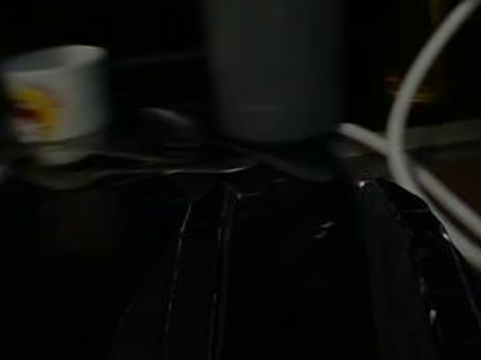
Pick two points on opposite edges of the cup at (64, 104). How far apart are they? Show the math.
True span ≈ 7.3 cm
Edge pixels: (10, 106), (107, 104)
Apparent span = √((107 - 10)² + (106 - 104)²) = 97 px
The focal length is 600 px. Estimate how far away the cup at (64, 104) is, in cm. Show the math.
Distance from the camera = focal length × true span / apparent span = 600 × 7.3 / 97 = 45.2 cm
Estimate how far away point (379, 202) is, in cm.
10.1
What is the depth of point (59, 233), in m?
0.38
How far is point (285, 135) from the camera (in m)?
0.47
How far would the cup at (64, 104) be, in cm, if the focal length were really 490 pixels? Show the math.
Distance from the camera = focal length × true span / apparent span = 490 × 7.3 / 97 = 36.9 cm
